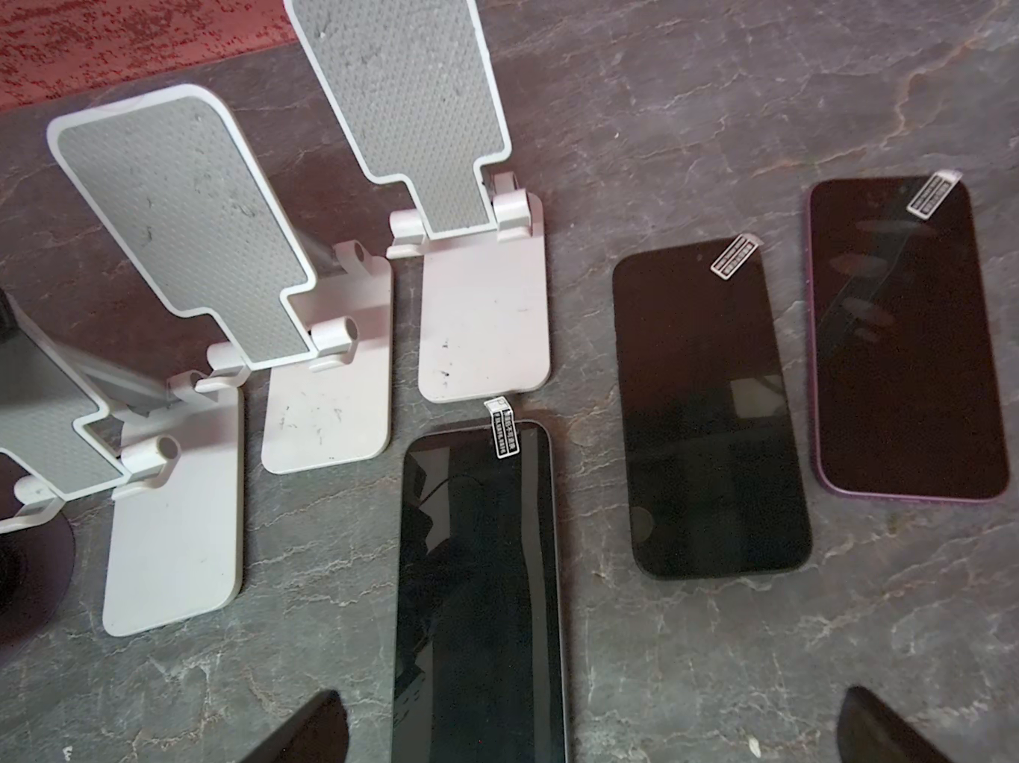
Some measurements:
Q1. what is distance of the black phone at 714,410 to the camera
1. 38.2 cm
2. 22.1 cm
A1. 2. 22.1 cm

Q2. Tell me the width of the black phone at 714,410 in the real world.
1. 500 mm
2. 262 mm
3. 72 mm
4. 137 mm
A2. 3. 72 mm

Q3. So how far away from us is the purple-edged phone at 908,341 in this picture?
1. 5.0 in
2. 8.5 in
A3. 2. 8.5 in

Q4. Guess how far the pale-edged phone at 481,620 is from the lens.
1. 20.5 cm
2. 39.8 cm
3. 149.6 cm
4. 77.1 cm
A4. 1. 20.5 cm

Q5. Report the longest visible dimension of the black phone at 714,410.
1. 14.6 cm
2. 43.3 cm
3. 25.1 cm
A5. 1. 14.6 cm

